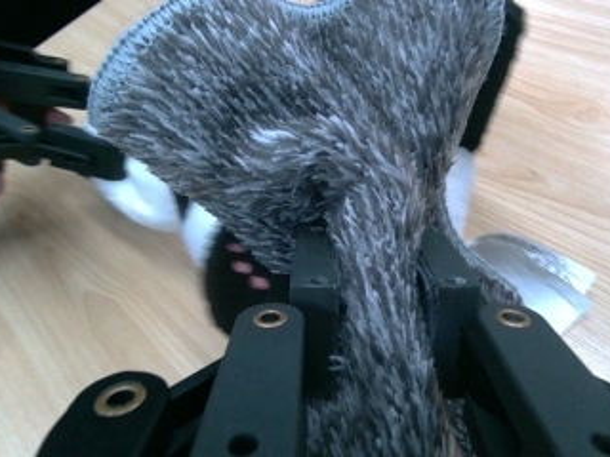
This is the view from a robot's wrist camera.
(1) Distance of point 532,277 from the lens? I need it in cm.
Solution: Maybe 20.3 cm.
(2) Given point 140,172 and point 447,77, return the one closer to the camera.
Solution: Point 447,77 is closest.
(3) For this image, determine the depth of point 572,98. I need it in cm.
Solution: I'd estimate 25.3 cm.
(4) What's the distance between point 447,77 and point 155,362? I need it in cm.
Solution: About 21.5 cm apart.
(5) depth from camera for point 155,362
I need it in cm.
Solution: That's 23.7 cm.
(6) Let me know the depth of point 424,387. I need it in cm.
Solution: Approximately 7.4 cm.
